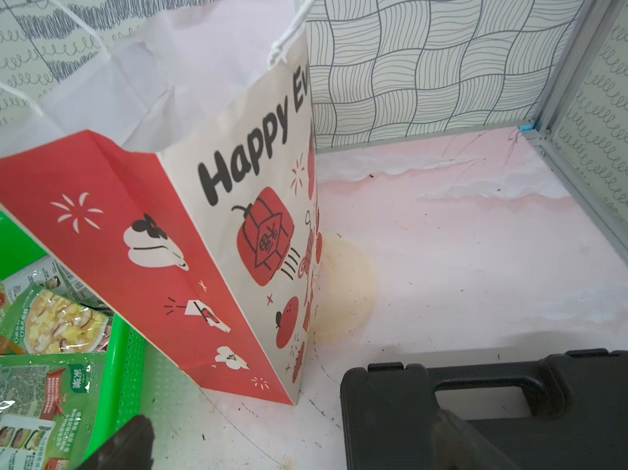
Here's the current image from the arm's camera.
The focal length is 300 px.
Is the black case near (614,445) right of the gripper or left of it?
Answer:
right
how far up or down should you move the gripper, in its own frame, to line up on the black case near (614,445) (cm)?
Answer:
9.8 centimeters down
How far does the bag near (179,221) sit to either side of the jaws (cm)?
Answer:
4.9 centimeters to the left
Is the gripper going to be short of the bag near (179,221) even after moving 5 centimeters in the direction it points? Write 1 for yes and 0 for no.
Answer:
1
